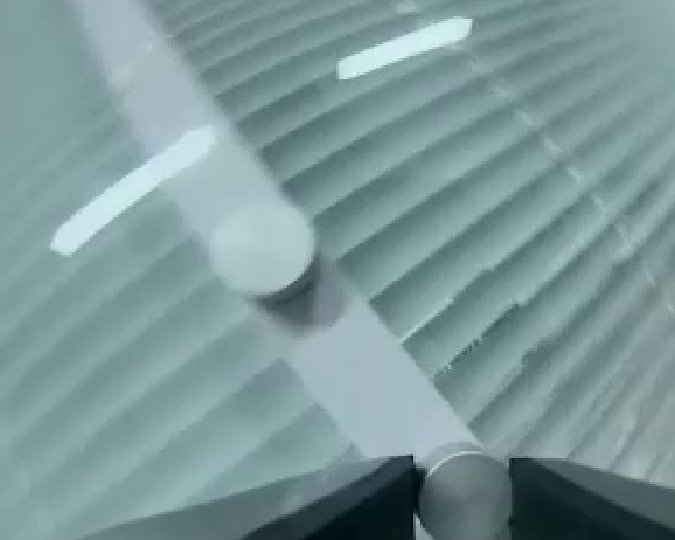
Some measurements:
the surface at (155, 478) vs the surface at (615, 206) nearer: surface at (155, 478)
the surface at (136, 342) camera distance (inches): 6.3
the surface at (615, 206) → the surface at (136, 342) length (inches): 10.7
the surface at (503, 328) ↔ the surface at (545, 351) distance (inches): 1.0
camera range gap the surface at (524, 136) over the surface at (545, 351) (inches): 1.4
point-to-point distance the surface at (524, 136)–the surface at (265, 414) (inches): 8.1
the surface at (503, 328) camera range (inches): 6.1
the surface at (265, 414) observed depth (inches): 5.7
